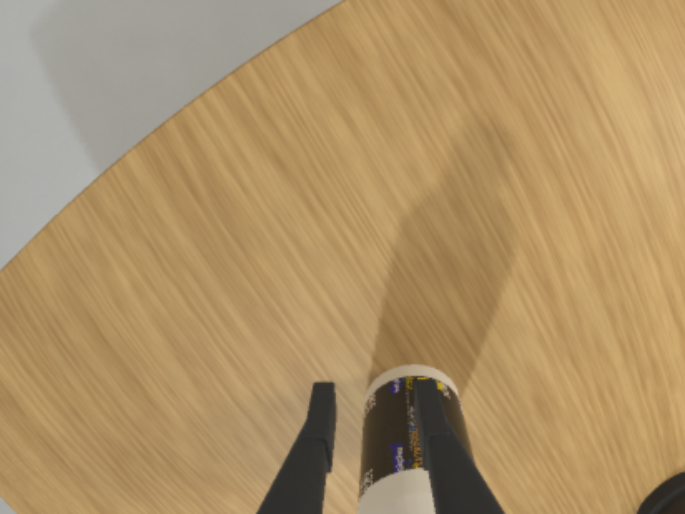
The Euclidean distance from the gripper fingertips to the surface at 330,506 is 287 mm.
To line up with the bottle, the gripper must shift right.
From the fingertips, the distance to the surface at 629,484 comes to 373 mm.
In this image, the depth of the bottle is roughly 195 mm.
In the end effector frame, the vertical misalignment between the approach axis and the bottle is 84 mm down.
